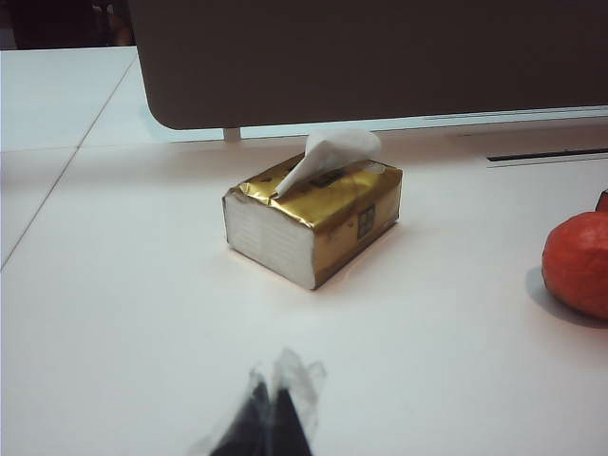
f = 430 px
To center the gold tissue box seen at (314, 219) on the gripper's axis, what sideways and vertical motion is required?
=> Right: 0.4 inches and down: 2.7 inches.
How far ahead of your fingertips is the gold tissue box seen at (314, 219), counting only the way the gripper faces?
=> 8.5 inches.
